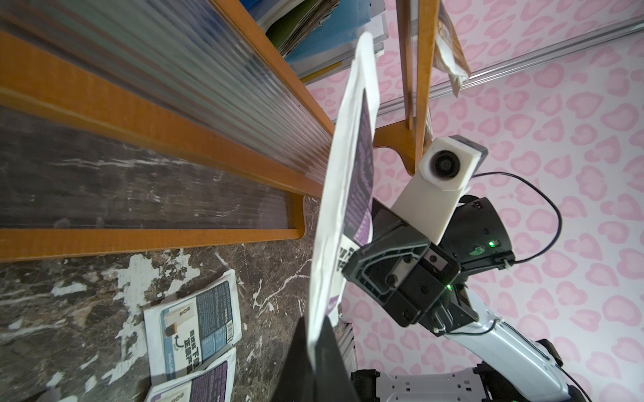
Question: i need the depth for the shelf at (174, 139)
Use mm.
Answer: 115

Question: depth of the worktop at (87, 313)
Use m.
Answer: 0.192

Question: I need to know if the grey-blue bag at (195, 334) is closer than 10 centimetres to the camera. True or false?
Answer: false

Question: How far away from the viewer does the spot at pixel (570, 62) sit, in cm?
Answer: 66.5

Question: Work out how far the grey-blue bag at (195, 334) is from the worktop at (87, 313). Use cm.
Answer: 11.0

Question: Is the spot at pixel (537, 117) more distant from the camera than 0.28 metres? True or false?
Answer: true

